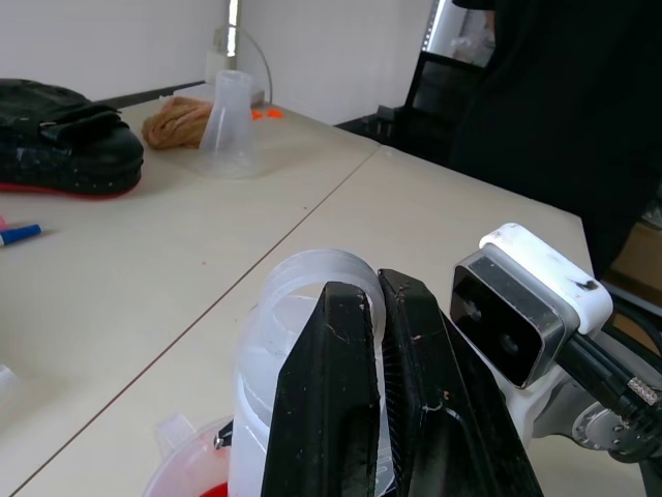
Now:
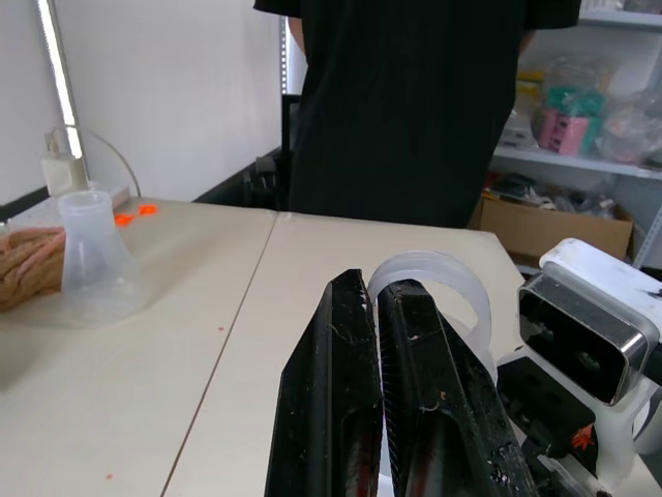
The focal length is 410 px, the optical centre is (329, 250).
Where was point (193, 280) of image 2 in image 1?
[295, 171]
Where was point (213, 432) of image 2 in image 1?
[278, 265]
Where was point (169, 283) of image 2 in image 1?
[275, 167]
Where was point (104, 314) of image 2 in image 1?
[224, 171]
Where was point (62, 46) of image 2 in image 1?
out of view
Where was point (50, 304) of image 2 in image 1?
[189, 155]
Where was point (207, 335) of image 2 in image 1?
[293, 209]
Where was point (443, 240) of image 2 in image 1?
[525, 211]
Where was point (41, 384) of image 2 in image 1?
[173, 199]
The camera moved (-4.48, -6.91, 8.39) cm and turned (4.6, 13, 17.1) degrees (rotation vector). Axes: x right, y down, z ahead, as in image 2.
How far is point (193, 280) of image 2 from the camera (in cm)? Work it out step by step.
Match in image 1: (295, 171)
Lens distortion: small
With the camera's turn undone = (295, 171) rotated by (-4.6, -13, -17.1) degrees = (182, 229)
Parallax in y = 229 - 280 = -51 px
Pixels from centre = 229 - 250 = -21 px
Depth = (focal length · move down - pixels from centre · move ahead) / parallax = (410 · (-6.91) - (-21) · 8.39) / (-51) = (-2833.1 - (-176.19)) / (-51) = -2656.91 / (-51) = 52.1 cm
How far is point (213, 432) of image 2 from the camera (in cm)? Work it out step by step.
Match in image 1: (278, 265)
Lens distortion: small
With the camera's turn undone = (278, 265) rotated by (-4.6, -13, -17.1) degrees = (192, 329)
Parallax in y = 329 - 432 = -103 px
Pixels from centre = 329 - 250 = 79 px
Depth = (focal length · move down - pixels from centre · move ahead) / parallax = (410 · (-6.91) - 79 · 8.39) / (-103) = (-2833.1 - 662.81) / (-103) = -3495.91 / (-103) = 33.9 cm
